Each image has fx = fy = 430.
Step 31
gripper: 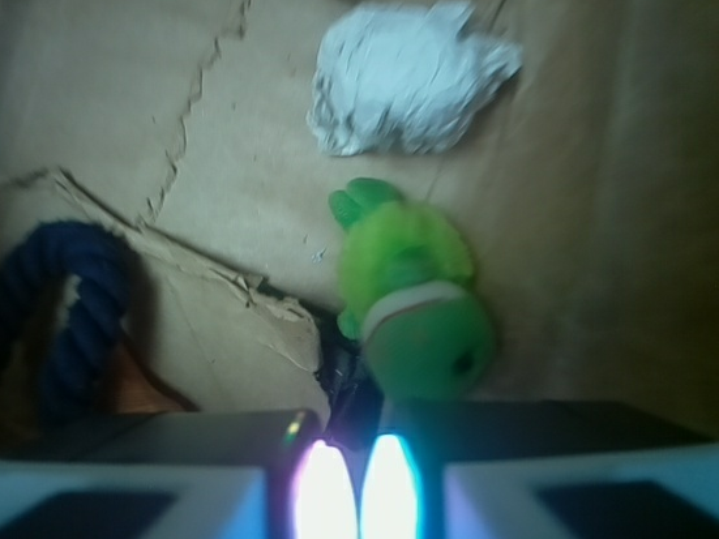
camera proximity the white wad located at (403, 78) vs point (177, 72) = white wad located at (403, 78)
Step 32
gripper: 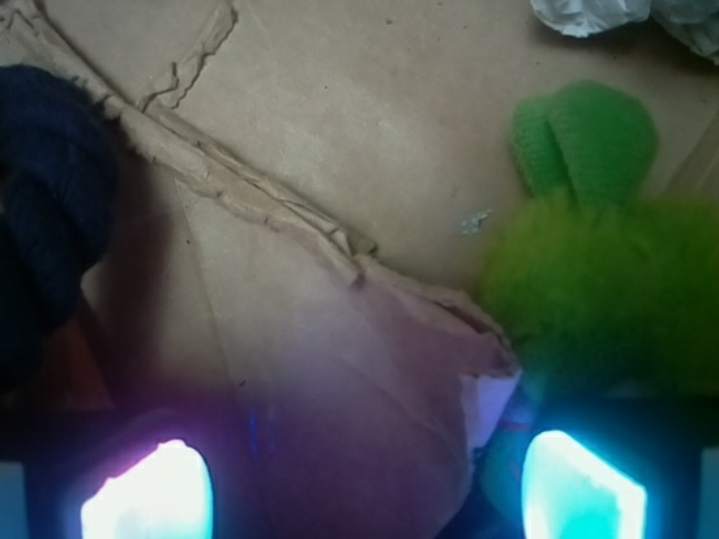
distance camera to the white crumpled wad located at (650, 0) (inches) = 3
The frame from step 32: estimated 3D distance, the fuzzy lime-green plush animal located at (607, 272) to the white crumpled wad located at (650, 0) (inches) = 2
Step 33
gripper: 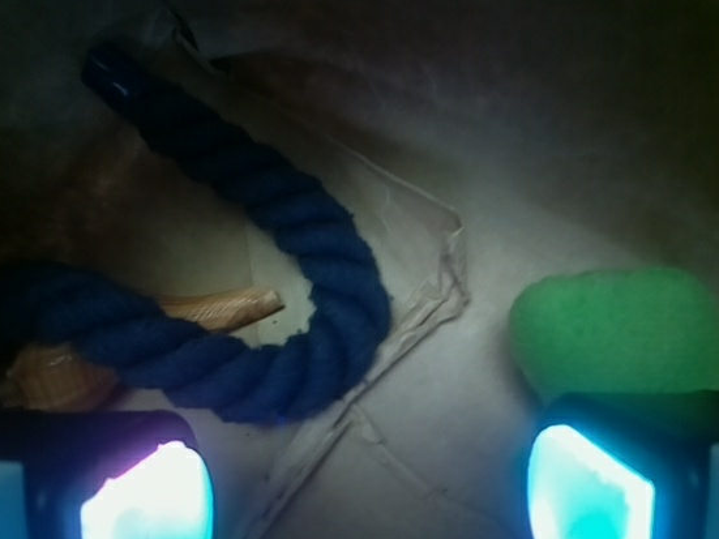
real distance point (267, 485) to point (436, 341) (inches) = 2
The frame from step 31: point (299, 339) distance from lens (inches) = 7
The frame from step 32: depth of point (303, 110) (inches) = 3
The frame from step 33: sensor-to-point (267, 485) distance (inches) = 4
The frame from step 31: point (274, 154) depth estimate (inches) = 6
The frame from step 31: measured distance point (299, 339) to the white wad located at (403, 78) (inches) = 4
